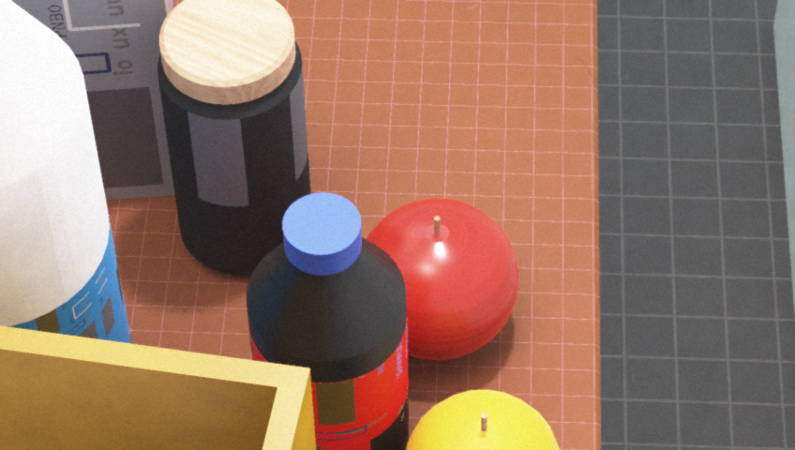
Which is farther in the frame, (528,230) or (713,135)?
(713,135)

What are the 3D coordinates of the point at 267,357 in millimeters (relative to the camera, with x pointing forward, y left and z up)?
(908, 51, -52)

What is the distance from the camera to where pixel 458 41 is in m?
1.137

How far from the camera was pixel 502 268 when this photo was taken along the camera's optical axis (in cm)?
98.4

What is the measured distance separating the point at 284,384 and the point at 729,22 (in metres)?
1.311

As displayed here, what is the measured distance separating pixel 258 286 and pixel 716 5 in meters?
1.176

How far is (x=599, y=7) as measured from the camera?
2.011 meters

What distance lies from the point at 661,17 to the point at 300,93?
1.067m

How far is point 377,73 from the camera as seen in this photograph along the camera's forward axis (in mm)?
1124

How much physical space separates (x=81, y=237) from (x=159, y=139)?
21.4 centimetres

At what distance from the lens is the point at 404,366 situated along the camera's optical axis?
0.936 meters

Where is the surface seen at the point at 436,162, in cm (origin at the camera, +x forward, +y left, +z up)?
(108.9, -1.8, 3.0)

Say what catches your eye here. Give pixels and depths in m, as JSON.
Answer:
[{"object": "bottle", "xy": [336, 323], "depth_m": 0.887}]

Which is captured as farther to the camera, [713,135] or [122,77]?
[713,135]

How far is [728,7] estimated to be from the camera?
200.9 centimetres

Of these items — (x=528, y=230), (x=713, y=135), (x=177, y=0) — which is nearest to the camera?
(x=528, y=230)

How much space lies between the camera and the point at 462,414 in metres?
0.932

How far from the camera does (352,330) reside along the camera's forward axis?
2.919 ft
